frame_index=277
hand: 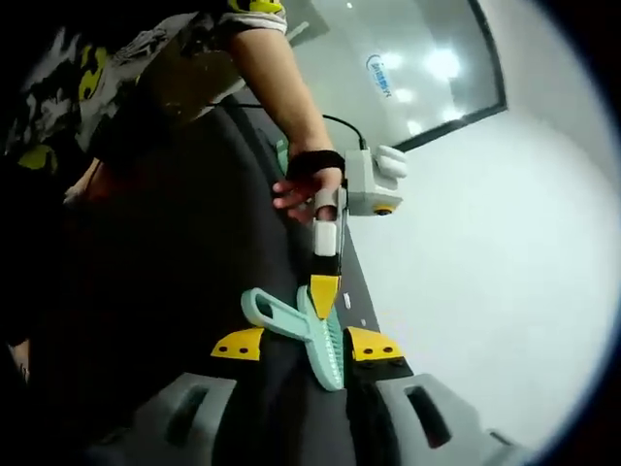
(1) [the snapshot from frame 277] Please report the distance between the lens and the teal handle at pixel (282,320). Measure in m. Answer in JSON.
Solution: {"estimate_m": 0.130}
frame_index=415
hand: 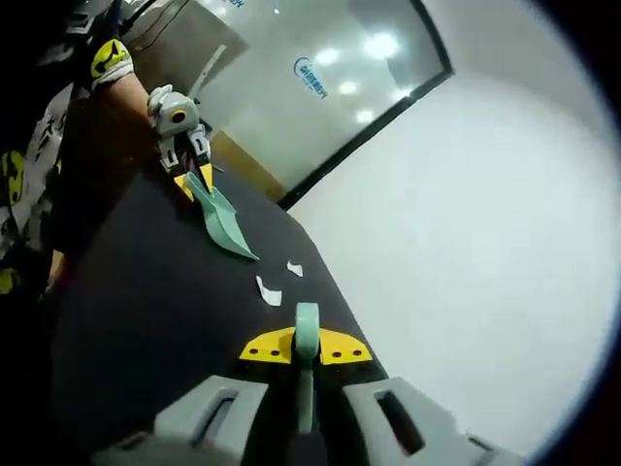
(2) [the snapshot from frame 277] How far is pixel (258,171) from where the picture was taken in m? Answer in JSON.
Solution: {"estimate_m": 0.256}
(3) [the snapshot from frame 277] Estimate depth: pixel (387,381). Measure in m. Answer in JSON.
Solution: {"estimate_m": 0.055}
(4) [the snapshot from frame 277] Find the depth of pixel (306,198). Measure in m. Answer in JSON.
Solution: {"estimate_m": 0.253}
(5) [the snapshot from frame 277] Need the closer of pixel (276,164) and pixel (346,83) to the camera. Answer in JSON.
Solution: {"estimate": "pixel (276,164)"}
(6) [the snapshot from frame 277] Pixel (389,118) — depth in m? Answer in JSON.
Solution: {"estimate_m": 0.937}
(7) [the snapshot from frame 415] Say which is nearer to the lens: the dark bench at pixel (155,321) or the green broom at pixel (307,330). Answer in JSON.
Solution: {"estimate": "green broom"}
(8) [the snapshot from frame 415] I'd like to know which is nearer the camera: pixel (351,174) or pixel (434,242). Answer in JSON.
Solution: {"estimate": "pixel (434,242)"}
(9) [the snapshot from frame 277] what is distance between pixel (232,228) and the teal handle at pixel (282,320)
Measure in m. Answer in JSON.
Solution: {"estimate_m": 0.080}
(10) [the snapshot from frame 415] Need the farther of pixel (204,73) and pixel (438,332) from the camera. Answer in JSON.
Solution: {"estimate": "pixel (204,73)"}
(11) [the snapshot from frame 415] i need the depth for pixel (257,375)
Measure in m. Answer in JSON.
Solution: {"estimate_m": 0.060}
